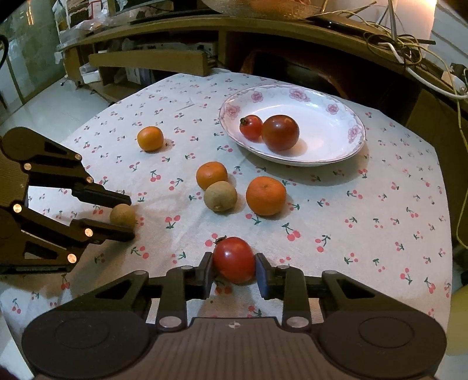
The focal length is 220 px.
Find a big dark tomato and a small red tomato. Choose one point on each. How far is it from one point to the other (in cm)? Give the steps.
Big dark tomato: pixel (280, 132), depth ≈ 21.1 cm
Small red tomato: pixel (251, 127), depth ≈ 23.1 cm
Difference across the image ≈ 3.1 cm
Depth difference = 23.1 - 21.1 = 2.0 cm
Total distance = √(difference across the image² + depth difference²) = √(3.1² + 2.0²) = 3.7 cm
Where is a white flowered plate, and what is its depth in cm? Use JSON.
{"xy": [330, 149], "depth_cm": 23.4}
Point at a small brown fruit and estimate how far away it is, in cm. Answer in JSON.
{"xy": [122, 214], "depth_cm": 17.3}
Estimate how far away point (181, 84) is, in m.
0.377
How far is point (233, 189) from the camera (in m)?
0.188
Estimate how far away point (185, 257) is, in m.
0.171
